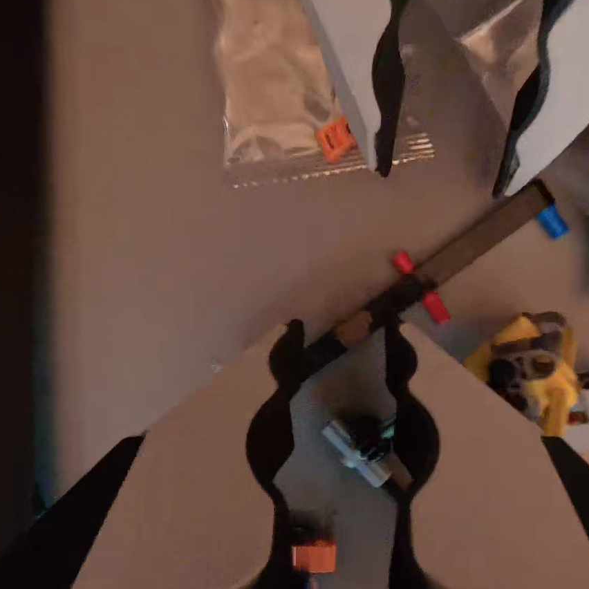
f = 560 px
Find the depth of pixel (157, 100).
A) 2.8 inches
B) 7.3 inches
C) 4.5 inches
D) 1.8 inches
B) 7.3 inches

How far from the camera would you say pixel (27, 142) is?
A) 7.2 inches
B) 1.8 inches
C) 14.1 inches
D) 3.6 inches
A) 7.2 inches

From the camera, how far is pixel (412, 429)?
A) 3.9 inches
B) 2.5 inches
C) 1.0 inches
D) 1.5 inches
A) 3.9 inches

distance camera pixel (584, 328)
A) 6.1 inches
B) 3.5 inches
A) 6.1 inches

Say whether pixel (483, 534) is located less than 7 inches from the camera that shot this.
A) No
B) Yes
B) Yes

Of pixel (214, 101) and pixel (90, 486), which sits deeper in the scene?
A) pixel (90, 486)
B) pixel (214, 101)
B) pixel (214, 101)

